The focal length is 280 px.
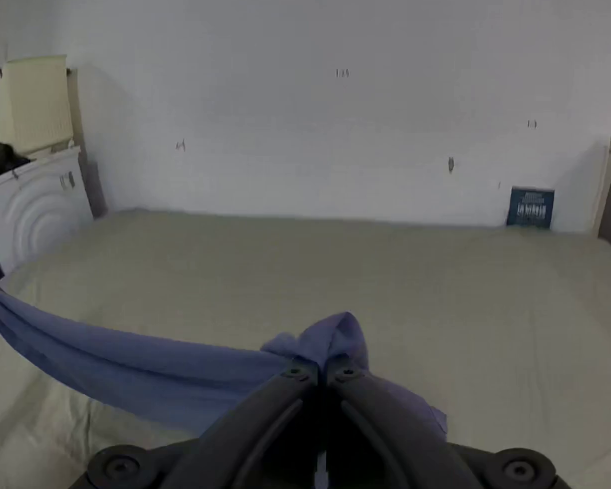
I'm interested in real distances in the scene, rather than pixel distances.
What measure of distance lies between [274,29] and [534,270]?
1010mm

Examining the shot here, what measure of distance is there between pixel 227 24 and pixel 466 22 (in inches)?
30.42

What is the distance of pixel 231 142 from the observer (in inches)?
37.32

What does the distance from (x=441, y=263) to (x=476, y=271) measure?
84 mm

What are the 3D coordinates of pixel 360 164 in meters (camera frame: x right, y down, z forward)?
(0.174, -0.254, 0.864)

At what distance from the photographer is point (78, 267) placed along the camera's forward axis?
2.285 ft

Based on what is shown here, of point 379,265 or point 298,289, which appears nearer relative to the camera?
point 298,289

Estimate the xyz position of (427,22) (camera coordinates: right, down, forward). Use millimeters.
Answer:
(347, -651, 610)

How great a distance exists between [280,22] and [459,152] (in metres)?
0.702

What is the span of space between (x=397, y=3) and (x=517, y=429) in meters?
1.014

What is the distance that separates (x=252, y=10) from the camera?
718mm

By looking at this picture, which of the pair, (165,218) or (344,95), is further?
(165,218)

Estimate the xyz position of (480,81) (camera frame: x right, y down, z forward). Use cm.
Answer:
(51.5, -48.2, 64.5)

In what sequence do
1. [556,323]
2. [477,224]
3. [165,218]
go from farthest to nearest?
1. [165,218]
2. [477,224]
3. [556,323]

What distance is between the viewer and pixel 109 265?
707 mm

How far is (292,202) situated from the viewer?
3.234 ft

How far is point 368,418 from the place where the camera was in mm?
68

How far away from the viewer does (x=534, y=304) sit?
0.421m

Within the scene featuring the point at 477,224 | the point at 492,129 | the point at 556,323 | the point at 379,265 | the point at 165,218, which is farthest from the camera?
the point at 165,218

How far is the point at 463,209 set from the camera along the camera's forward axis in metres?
0.831

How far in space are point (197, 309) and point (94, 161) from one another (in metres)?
1.236

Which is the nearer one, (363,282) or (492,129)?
(363,282)

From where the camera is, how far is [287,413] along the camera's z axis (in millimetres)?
74
